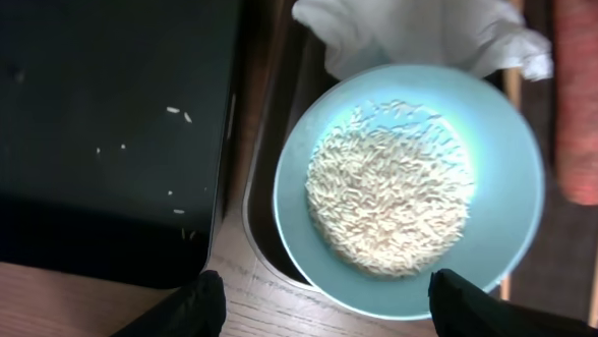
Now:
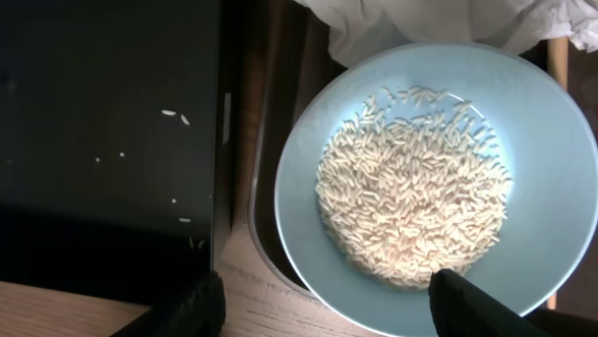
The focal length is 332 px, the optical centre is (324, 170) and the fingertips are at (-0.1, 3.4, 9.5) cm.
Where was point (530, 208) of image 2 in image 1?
[490, 208]
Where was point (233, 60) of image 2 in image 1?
[239, 67]
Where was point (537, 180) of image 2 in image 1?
[495, 186]
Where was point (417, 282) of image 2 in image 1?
[392, 271]
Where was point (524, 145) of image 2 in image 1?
[484, 155]
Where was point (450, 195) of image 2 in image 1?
[422, 195]
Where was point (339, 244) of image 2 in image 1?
[324, 235]
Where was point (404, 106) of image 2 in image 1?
[385, 116]
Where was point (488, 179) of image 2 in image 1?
[454, 183]
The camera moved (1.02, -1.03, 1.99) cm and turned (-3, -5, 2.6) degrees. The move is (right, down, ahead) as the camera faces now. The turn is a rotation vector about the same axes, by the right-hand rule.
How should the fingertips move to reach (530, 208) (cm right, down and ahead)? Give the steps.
Same point in image 1: (490, 208)
Lens distortion: small
With the camera's turn undone = (490, 208) rotated by (3, 5, -2.6) degrees = (528, 183)
Disparity in y = 183 − 208 = -25 px
Pixels from centre = 183 − 170 = 13 px
Depth = (focal length × move down − pixels from centre × move ahead) ÷ disparity = (332 × (-1.03) − 13 × 1.99) ÷ (-25) = (-341.96 − 25.87) ÷ (-25) = -367.83 ÷ (-25) = 14.7 cm
Right of the camera = (x − centre x) × depth ÷ focal length = (530 − 324) × 14.7 ÷ 332 = 9.1 cm
Down from the camera = (y − centre y) × depth ÷ focal length = (208 − 170) × 14.7 ÷ 332 = 1.7 cm
Offset = (right, down, depth) − fingertips = (9.1, 1.7, 14.7) − (-0.1, 3.4, 9.5) = (9.2, -1.7, 5.2) cm
Would the fingertips close on that exact spot? no
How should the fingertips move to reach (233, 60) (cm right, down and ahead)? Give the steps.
Same point in image 1: (239, 67)
Lens distortion: small
With the camera's turn undone = (239, 67) rotated by (3, 5, -2.6) degrees = (263, 53)
Disparity in x = 263 − 233 = 30 px
Pixels from centre = 263 − 324 = -61 px
Depth = (focal length × move right − pixels from centre × move ahead) ÷ disparity = (332 × 1.02 − (-61) × 1.99) ÷ 30 = (338.64 − (-121.39)) ÷ 30 = 460.03 ÷ 30 = 15.3 cm
Right of the camera = (x − centre x) × depth ÷ focal length = (233 − 324) × 15.3 ÷ 332 = -4.2 cm
Down from the camera = (y − centre y) × depth ÷ focal length = (60 − 170) × 15.3 ÷ 332 = -5.1 cm
Offset = (right, down, depth) − fingertips = (-4.2, -5.1, 15.3) − (-0.1, 3.4, 9.5) = (-4.1, -8.5, 5.8) cm
Would the fingertips close on that exact spot? no
